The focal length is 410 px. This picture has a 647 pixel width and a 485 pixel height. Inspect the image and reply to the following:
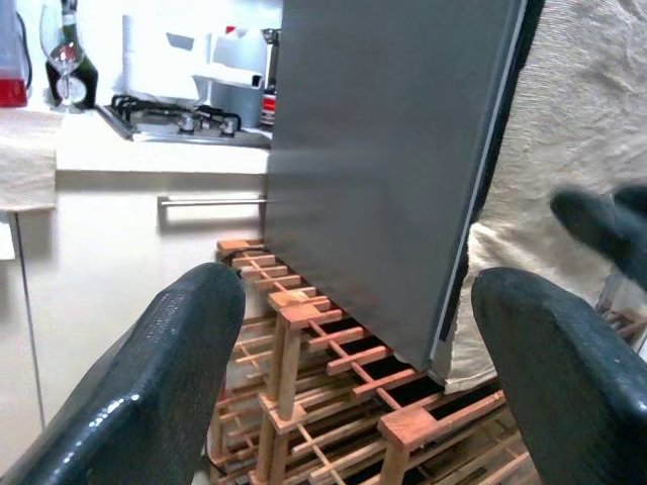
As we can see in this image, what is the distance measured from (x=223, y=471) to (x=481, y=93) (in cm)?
86.9

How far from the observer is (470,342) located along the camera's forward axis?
422 mm

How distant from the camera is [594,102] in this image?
37.9 cm

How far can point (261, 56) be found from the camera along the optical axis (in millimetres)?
1002

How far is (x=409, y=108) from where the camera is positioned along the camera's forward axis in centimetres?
43.8

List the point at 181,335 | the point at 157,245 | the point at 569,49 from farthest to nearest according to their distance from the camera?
1. the point at 157,245
2. the point at 569,49
3. the point at 181,335

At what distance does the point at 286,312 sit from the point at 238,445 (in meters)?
0.442

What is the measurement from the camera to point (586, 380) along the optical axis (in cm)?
6.2

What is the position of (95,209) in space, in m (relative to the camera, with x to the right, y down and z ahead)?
(-0.347, -0.058, 0.608)

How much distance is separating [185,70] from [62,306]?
53.2cm

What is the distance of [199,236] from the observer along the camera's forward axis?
2.360 feet

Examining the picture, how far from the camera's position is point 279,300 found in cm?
57.8

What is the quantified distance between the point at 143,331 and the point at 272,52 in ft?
3.526

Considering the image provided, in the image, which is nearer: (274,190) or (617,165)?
(617,165)

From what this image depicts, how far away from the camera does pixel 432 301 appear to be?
443mm

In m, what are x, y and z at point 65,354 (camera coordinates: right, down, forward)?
(-0.421, 0.169, 0.653)

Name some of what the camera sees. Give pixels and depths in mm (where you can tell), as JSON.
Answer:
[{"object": "gas hob", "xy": [171, 122], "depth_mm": 771}, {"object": "door", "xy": [384, 171]}]

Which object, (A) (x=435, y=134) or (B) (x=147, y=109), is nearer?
(A) (x=435, y=134)
